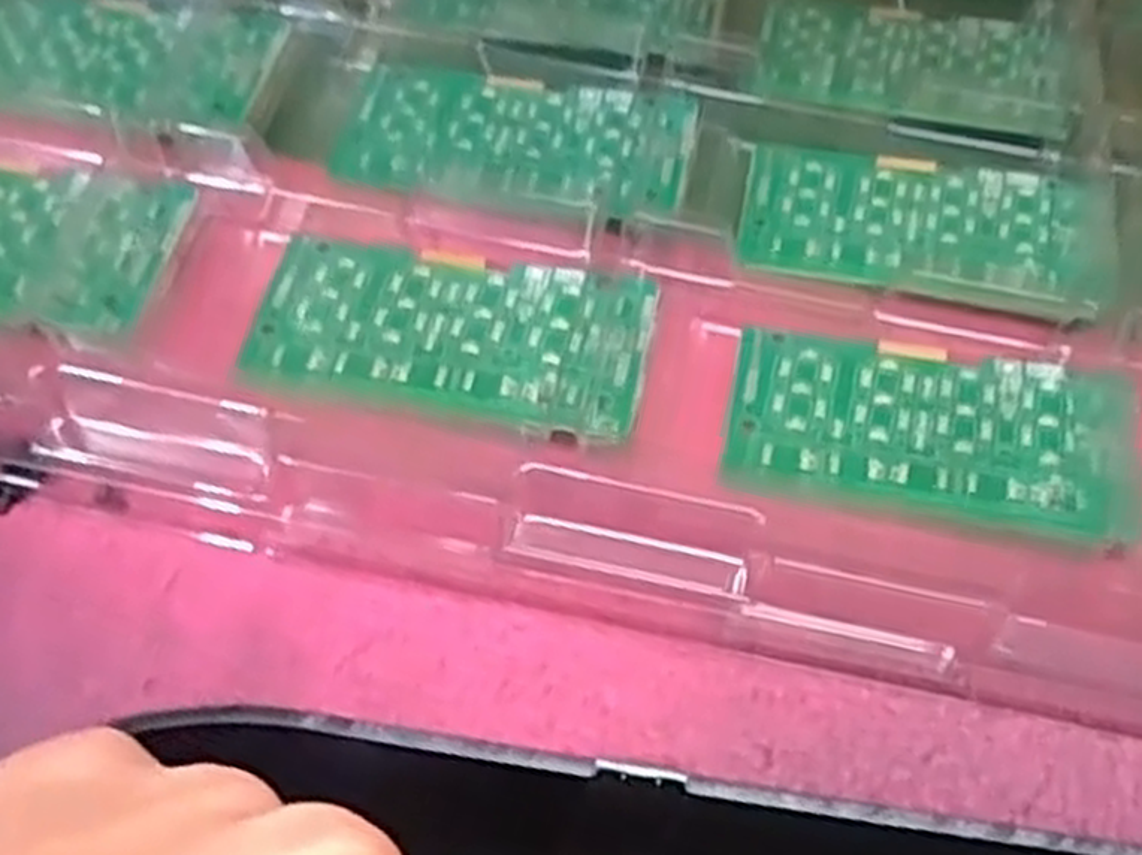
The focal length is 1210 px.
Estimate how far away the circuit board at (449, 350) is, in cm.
29.0
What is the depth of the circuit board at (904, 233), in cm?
32.3
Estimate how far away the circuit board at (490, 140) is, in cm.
32.8
